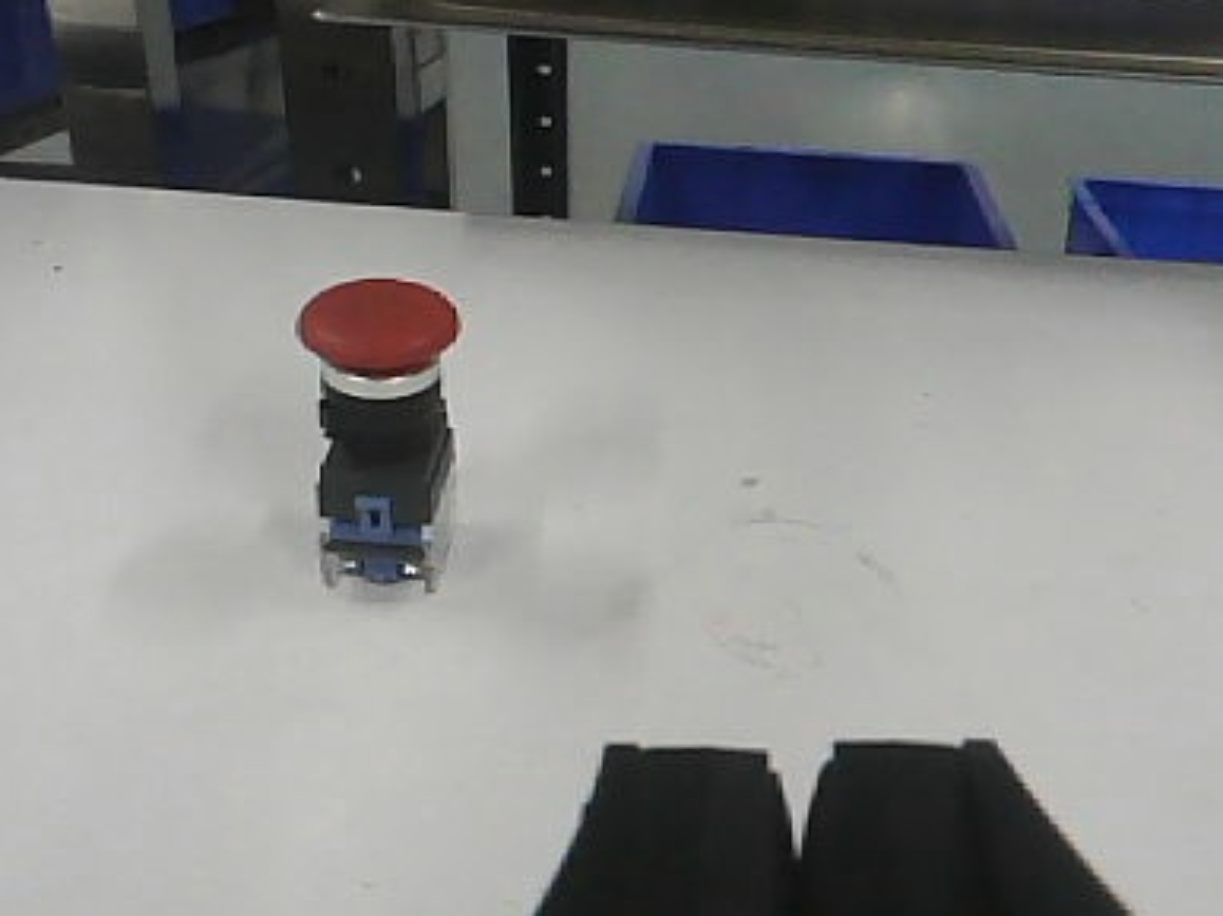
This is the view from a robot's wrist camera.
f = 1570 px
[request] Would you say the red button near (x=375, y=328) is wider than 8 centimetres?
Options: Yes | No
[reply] No
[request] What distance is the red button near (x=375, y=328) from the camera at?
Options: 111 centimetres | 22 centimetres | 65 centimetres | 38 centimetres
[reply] 38 centimetres
